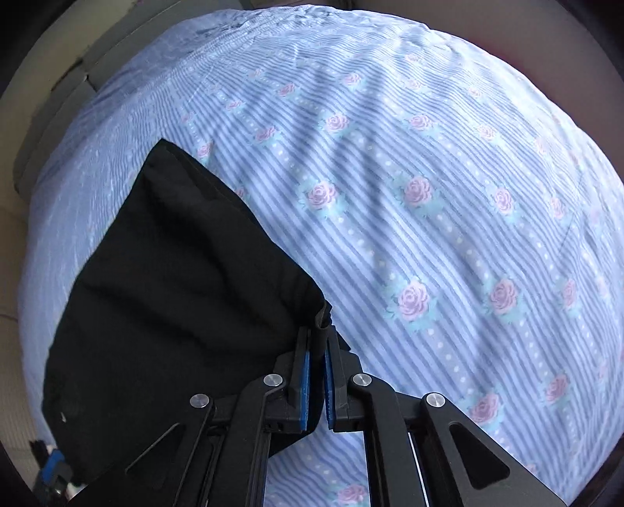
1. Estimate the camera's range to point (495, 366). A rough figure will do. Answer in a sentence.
The camera is 10 centimeters from point (495, 366).
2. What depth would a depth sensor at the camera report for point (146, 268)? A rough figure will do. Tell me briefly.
Around 15 centimeters.
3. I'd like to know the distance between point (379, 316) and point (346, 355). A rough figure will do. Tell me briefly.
Roughly 4 centimeters in a straight line.
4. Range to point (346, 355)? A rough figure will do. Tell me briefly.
About 9 centimeters from the camera.
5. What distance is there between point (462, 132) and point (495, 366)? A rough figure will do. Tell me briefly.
About 17 centimeters.
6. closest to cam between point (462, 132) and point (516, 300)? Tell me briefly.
Should be point (516, 300).
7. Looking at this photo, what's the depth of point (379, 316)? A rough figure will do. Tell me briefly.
Close to 12 centimeters.
